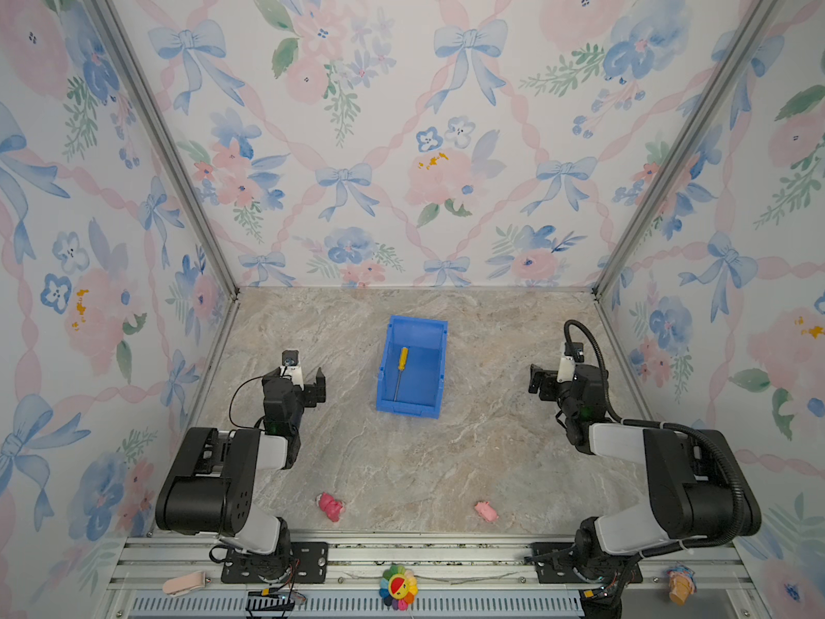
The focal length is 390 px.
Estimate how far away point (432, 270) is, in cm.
120.9
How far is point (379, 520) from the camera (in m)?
0.807
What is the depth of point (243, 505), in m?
0.477
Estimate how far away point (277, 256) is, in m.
1.163
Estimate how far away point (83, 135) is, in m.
0.662
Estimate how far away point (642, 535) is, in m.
0.547
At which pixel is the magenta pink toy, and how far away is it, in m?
(333, 509), 0.791 m
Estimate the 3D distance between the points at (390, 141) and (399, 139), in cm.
2.3
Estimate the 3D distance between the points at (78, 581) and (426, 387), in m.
0.771
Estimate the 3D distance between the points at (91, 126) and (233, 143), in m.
0.282
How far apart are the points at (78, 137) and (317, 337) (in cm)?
65.3
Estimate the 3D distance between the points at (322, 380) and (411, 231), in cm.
50.2
